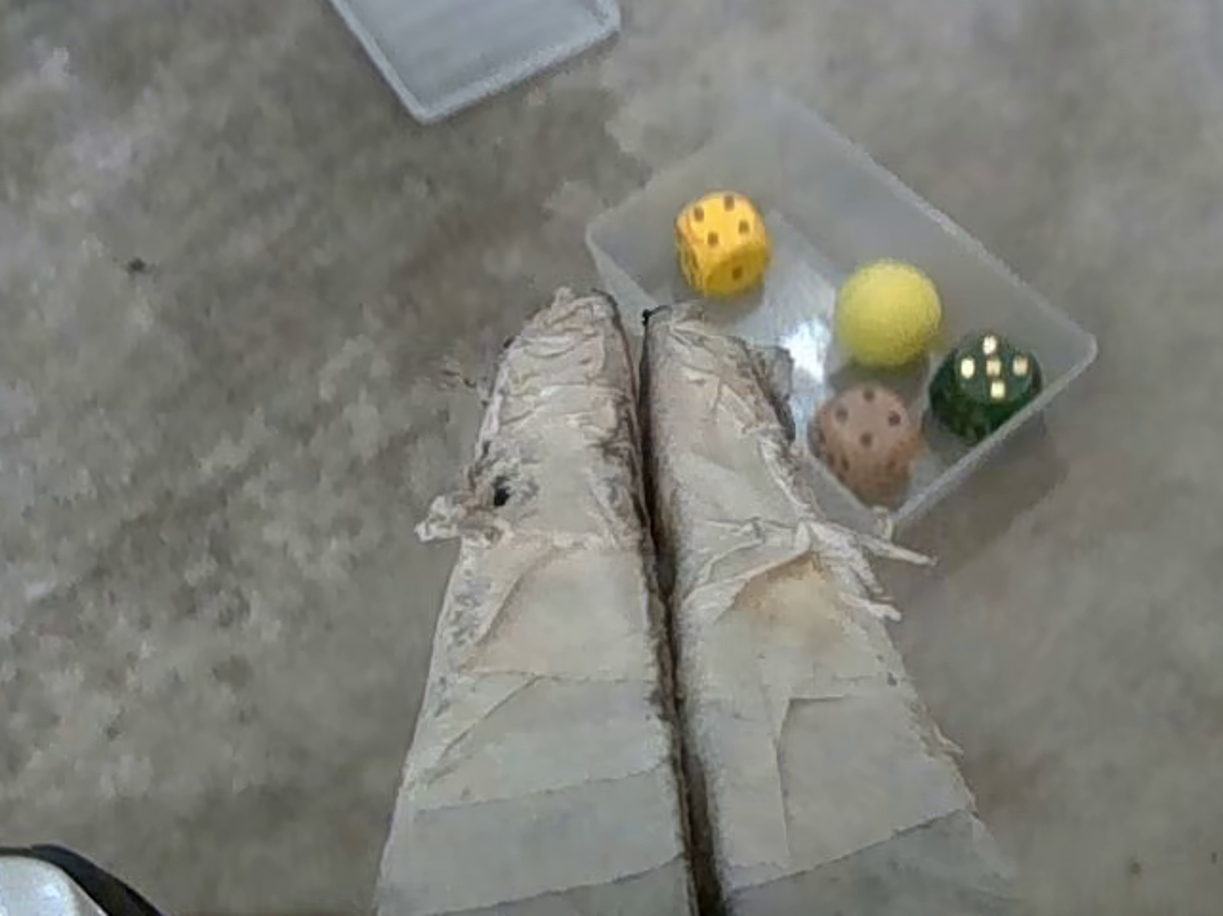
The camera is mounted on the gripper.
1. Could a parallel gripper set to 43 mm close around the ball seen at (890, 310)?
Nope
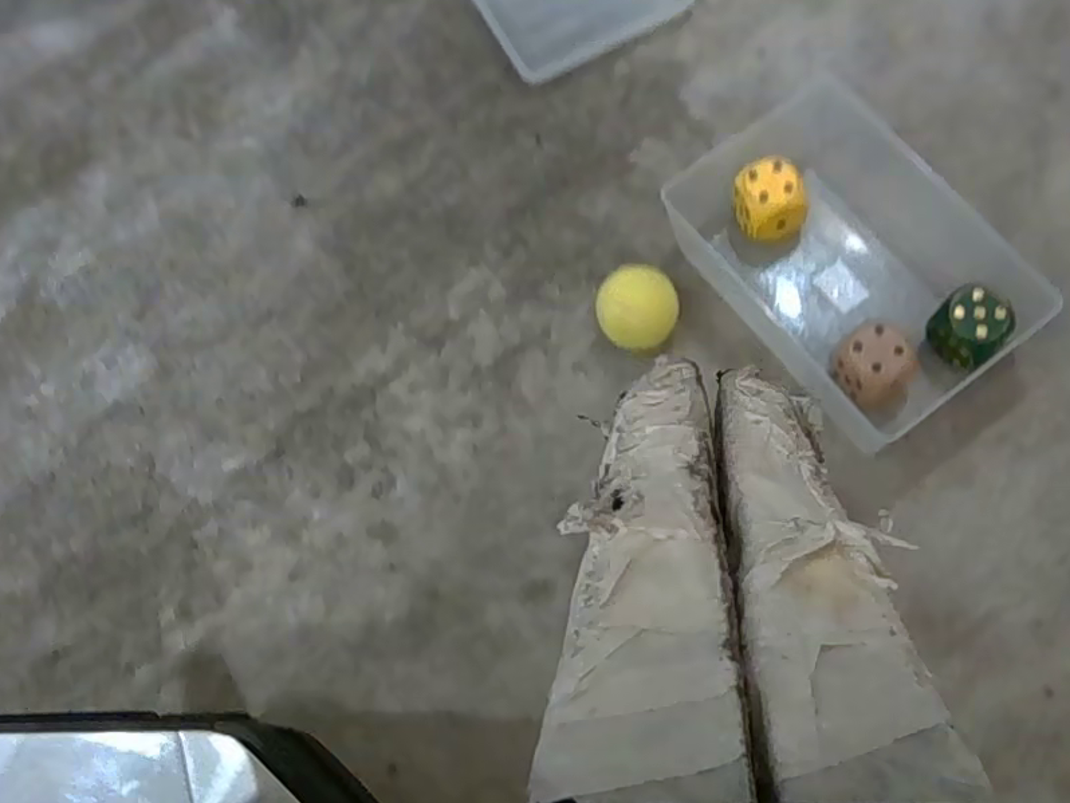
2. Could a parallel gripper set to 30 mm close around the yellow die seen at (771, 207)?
Nope
